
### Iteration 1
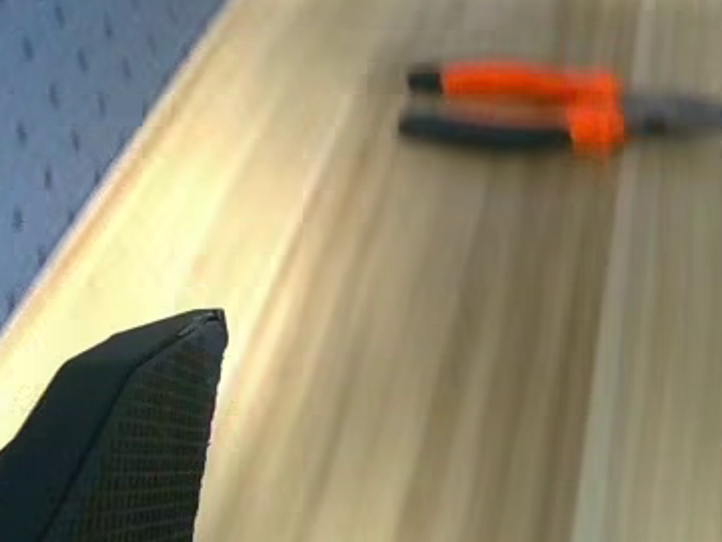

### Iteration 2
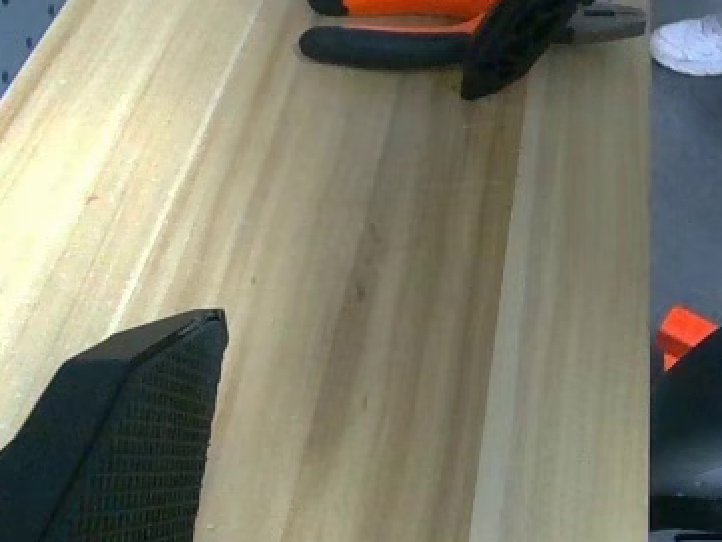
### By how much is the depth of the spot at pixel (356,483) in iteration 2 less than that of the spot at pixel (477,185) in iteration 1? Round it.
10 centimetres

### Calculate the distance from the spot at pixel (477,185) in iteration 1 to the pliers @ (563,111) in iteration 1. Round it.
approx. 5 centimetres

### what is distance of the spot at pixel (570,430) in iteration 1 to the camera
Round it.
approx. 30 centimetres

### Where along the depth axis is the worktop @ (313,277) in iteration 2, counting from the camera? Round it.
approx. 33 centimetres

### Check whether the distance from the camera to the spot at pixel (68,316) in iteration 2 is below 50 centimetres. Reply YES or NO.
YES

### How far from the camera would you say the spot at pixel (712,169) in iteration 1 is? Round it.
approx. 36 centimetres

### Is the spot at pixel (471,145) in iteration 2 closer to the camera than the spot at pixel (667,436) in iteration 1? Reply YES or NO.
NO

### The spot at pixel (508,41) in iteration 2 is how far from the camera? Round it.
approx. 33 centimetres

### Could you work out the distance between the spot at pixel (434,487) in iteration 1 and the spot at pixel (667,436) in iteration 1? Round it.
approx. 9 centimetres

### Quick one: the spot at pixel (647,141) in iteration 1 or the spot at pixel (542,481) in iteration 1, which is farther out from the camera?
the spot at pixel (647,141) in iteration 1

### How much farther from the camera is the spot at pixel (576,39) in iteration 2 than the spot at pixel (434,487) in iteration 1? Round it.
6 centimetres

